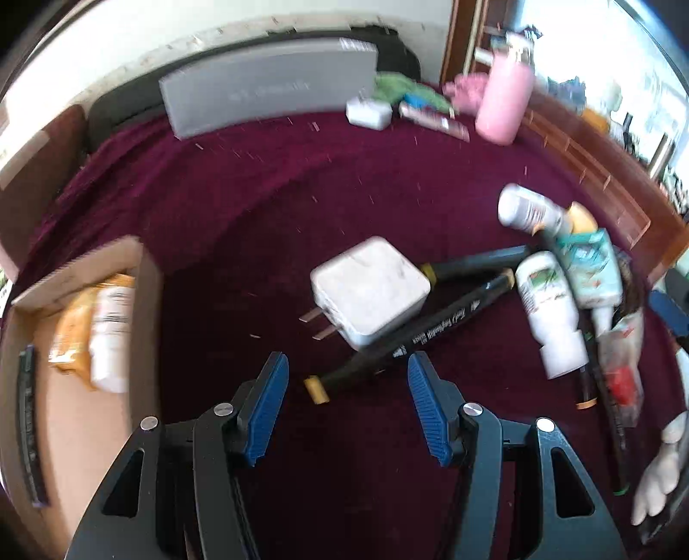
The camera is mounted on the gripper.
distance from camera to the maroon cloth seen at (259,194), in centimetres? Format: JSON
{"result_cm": 19.9}
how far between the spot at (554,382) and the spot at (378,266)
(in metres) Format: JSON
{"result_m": 0.139}
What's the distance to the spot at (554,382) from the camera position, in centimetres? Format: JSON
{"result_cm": 12.4}
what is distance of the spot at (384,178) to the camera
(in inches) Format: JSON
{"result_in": 8.6}
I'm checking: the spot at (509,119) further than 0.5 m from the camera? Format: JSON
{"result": false}
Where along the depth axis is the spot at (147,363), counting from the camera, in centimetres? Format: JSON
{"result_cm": 11.5}
